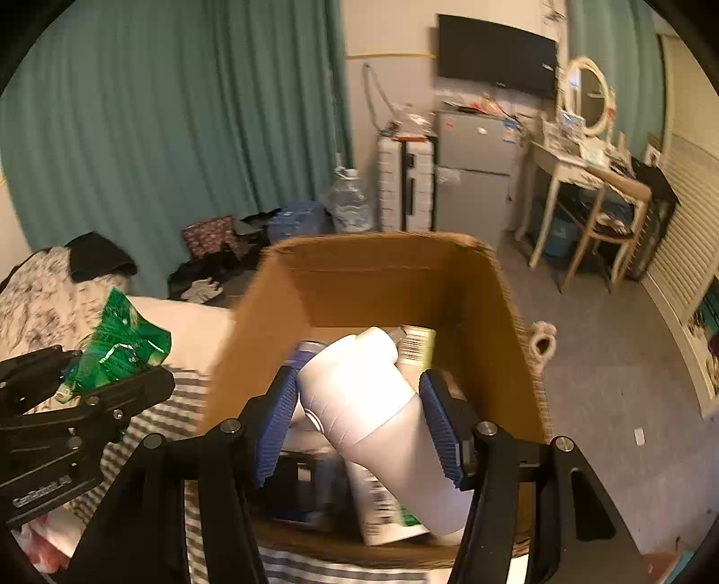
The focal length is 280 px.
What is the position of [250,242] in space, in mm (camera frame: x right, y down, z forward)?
(-719, -395, 1725)

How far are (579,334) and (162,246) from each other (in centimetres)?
228.1

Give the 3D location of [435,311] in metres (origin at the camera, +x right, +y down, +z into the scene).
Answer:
(0.097, 0.013, 0.340)

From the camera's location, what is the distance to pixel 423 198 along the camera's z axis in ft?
4.38

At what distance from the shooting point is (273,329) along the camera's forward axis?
26.6cm

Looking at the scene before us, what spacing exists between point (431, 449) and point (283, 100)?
202.0 cm

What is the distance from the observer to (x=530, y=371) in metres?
0.16

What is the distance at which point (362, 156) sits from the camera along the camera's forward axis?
1618 millimetres

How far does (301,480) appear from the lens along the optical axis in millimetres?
166

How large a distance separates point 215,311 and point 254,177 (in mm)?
1780

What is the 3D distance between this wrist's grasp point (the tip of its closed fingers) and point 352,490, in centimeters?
11.8

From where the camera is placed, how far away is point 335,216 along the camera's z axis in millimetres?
1545

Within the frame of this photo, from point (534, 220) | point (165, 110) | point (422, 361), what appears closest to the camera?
point (422, 361)

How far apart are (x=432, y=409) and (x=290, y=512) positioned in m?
0.15

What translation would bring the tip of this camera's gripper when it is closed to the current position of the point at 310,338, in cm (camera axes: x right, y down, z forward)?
(-6.6, 1.3, 23.6)

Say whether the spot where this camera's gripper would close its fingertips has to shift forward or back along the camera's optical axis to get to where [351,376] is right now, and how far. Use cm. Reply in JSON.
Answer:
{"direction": "back", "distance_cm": 3.4}

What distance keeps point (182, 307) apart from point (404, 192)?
47.20 inches

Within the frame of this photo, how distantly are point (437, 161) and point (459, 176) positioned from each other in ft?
0.43

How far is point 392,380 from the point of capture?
9.7cm

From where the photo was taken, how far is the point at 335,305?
1.146 ft

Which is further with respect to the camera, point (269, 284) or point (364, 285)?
point (364, 285)

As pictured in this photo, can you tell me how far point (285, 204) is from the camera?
2.00 m

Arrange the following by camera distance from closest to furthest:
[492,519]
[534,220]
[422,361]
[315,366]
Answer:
[492,519] → [315,366] → [422,361] → [534,220]

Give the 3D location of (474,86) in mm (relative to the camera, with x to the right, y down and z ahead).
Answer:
(656, -1220, 1122)

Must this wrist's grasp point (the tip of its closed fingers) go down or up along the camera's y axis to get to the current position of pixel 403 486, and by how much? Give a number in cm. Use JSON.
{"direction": "down", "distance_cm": 3.7}

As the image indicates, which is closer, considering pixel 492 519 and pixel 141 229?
pixel 492 519
